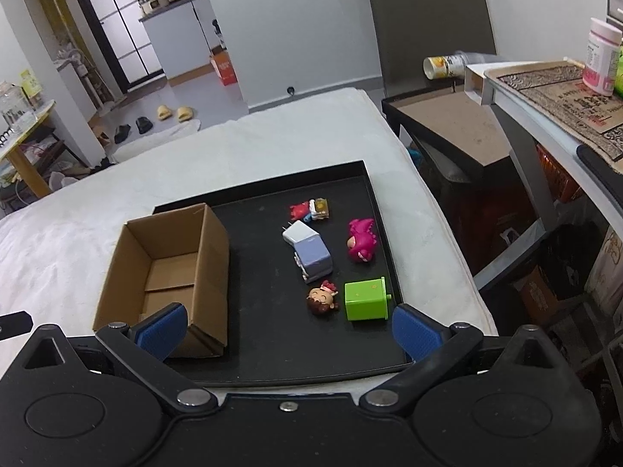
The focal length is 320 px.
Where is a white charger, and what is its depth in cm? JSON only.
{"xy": [296, 232], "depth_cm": 48.1}
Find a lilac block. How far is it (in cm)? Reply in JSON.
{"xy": [313, 252], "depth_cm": 42.0}
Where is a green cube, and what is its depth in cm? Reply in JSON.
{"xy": [366, 299], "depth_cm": 35.3}
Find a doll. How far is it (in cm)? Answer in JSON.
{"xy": [322, 299], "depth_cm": 39.0}
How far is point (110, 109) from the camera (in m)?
2.83
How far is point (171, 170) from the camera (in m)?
0.75
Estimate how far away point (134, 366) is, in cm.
6.5
